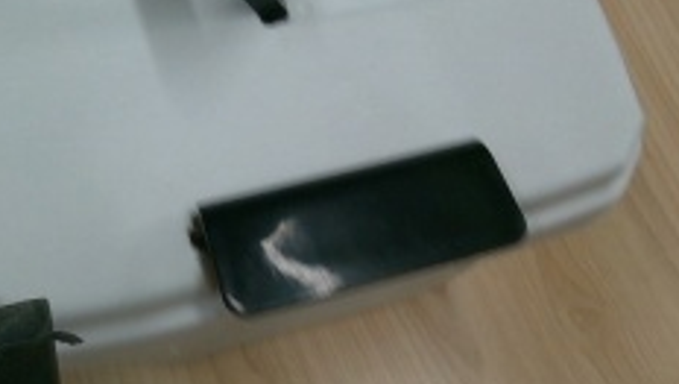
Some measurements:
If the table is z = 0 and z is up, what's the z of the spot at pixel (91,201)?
About 128 mm

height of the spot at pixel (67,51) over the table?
About 128 mm

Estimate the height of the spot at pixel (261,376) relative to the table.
About 0 mm

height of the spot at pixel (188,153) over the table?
About 127 mm

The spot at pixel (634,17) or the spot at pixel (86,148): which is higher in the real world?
The spot at pixel (86,148)

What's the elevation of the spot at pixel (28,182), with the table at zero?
About 128 mm

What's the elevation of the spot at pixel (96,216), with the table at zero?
About 128 mm

